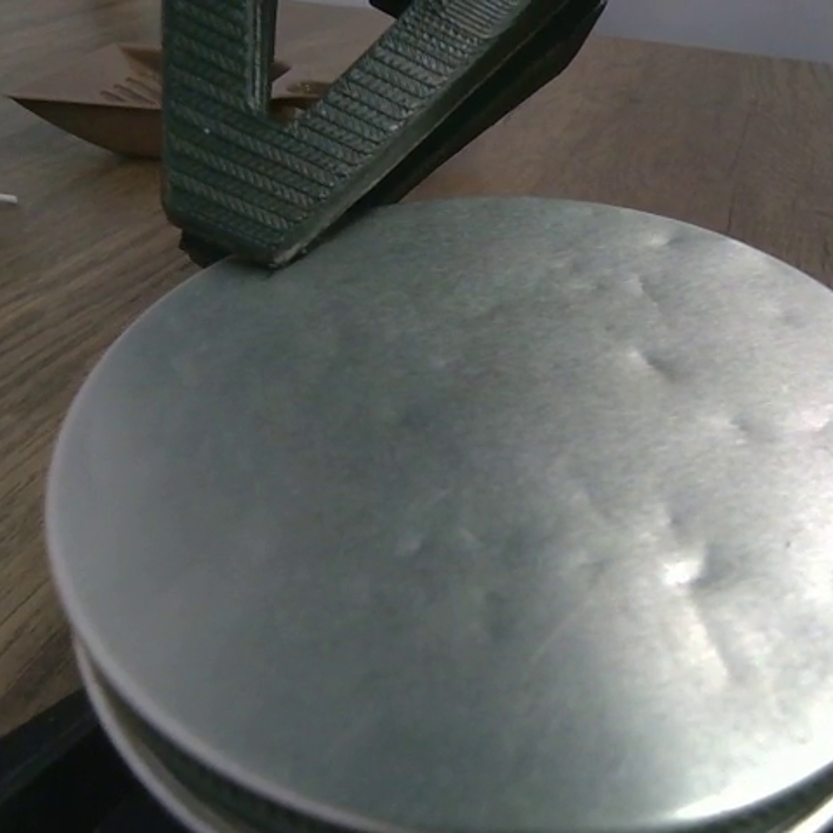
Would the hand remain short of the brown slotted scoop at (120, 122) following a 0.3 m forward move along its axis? No
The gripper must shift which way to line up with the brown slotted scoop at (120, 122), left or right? left
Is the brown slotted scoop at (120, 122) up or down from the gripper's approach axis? Up
